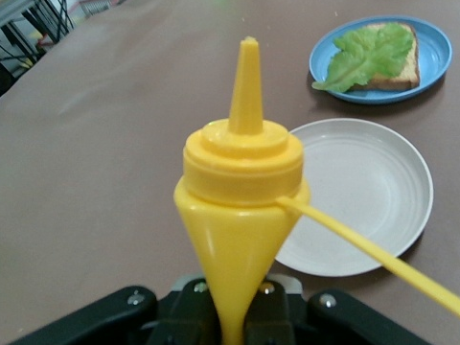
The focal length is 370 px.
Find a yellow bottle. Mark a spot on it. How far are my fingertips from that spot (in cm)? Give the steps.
Where the fingertips would meet: at (245, 261), depth: about 16.4 cm
Yellow bottle: at (242, 160), depth: about 10.6 cm
Ahead = object depth - fingertip depth = 10.6 - 16.4 = -5.8 cm
Right of the fingertips: about 0.3 cm
Down from the fingertips: about -5.0 cm
Straight-line distance = sqrt(ahead^2 + right^2 + down^2) = sqrt((-5.8)^2 + 0.3^2 + (-5.0)^2) = 7.7 cm
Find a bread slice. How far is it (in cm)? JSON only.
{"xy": [408, 79], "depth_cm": 48.9}
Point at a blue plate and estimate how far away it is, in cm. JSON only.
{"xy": [434, 43], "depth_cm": 53.9}
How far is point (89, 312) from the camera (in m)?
0.10
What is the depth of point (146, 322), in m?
0.11
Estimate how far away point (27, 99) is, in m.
0.74
